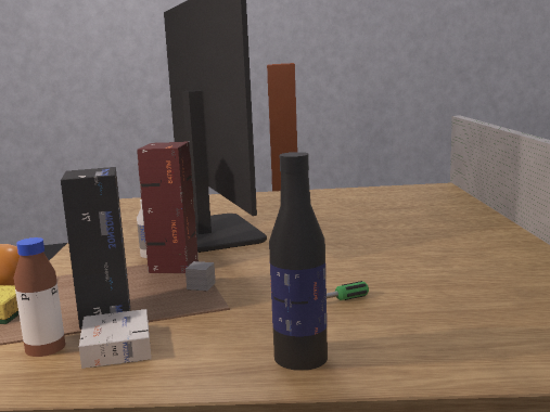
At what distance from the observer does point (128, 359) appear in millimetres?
681

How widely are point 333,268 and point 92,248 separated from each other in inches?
15.56

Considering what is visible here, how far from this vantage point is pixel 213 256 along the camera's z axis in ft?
3.46

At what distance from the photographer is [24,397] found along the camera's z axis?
61.4cm

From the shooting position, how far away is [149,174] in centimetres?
92.9

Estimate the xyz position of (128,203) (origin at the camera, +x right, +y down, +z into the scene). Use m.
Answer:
(-0.368, -0.007, 1.495)

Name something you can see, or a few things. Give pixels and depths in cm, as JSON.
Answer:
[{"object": "monitor", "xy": [215, 107], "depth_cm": 103.5}, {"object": "bottle", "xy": [38, 300], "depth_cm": 68.7}, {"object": "box", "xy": [96, 241], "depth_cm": 74.6}]

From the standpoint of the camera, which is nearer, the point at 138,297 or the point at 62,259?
the point at 138,297

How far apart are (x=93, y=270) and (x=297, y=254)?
11.25 inches

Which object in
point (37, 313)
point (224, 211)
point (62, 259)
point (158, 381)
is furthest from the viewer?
point (224, 211)

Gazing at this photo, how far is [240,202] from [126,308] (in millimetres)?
273

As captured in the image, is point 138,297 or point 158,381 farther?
point 138,297

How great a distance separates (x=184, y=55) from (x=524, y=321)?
787mm

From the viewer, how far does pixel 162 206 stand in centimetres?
94.0

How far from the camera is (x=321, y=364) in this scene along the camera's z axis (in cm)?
66.5

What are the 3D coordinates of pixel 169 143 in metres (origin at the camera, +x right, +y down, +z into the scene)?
(-0.171, -0.101, 0.970)

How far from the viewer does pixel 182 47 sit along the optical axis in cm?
120.8

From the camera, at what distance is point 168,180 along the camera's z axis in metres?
0.93
